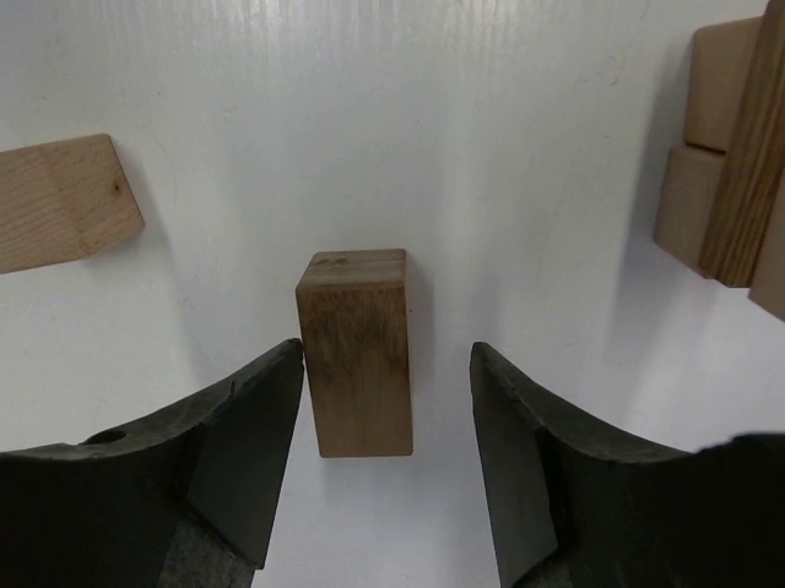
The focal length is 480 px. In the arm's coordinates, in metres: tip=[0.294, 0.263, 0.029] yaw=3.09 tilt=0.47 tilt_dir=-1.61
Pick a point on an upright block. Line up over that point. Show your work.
Upright block: at (356, 349)
Going straight down, the gripper lands at: (385, 351)
Gap right in the image ≈ -0.008 m
Gap up in the image ≈ 0.010 m
Image right, in the arm's axes = (cos(yaw), sin(yaw)) = (cos(3.09), sin(3.09)) = (-0.999, 0.052)
Image up, in the arm's axes = (-sin(yaw), cos(yaw)) = (-0.052, -0.999)
Move = gap right * image right + gap up * image up = -0.008 * (-0.999, 0.052) + 0.010 * (-0.052, -0.999) = (0.007, -0.010) m
Target = tip + move = (0.294, 0.263) + (0.007, -0.010) = (0.301, 0.253) m
Length of the move = sqrt(0.007^2 + (-0.010)^2) = 0.012 m
Lined up already (within 0.02 m)? 0.012 < 0.02, so yes
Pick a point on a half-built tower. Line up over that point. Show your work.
Half-built tower: at (724, 147)
Going straight down, the gripper lands at: (385, 351)
Gap right in the image ≈ 0.084 m
Gap up in the image ≈ 0.062 m
Image right, in the arm's axes = (cos(yaw), sin(yaw)) = (cos(3.09), sin(3.09)) = (-0.999, 0.052)
Image up, in the arm's axes = (-sin(yaw), cos(yaw)) = (-0.052, -0.999)
Move = gap right * image right + gap up * image up = 0.084 * (-0.999, 0.052) + 0.062 * (-0.052, -0.999) = (-0.087, -0.058) m
Target = tip + move = (0.294, 0.263) + (-0.087, -0.058) = (0.207, 0.205) m
Length of the move = sqrt((-0.087)^2 + (-0.058)^2) = 0.105 m
Lined up already (within 0.02 m)? 0.105 >= 0.02, so no
